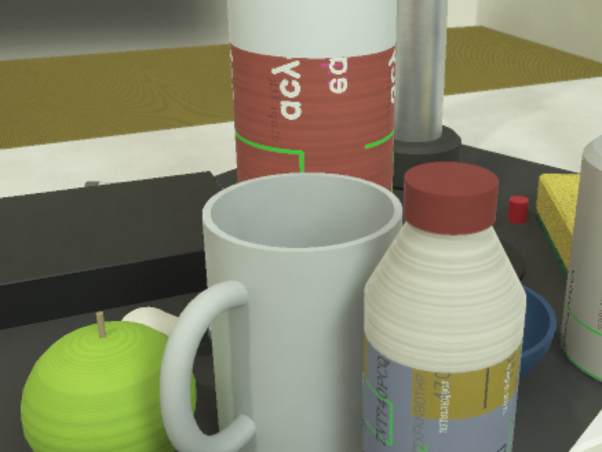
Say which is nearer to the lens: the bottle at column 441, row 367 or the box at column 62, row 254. the bottle
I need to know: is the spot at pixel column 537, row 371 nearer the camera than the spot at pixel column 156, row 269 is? Yes
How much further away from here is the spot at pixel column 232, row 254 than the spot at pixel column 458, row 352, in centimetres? It's 4.2 cm deeper.
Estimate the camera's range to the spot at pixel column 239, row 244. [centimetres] Somewhere near 28.0 cm.
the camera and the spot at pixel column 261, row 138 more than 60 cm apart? No
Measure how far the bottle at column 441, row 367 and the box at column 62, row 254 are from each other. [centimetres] About 27.1 cm apart.
